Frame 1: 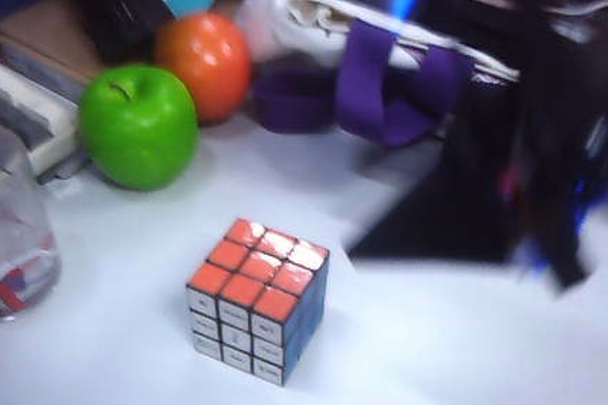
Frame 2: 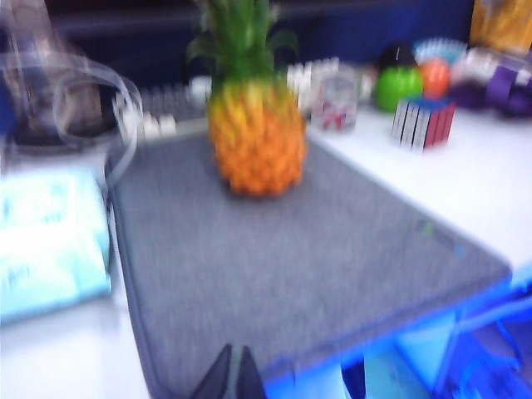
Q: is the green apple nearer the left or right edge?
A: right
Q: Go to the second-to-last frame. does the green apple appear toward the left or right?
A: left
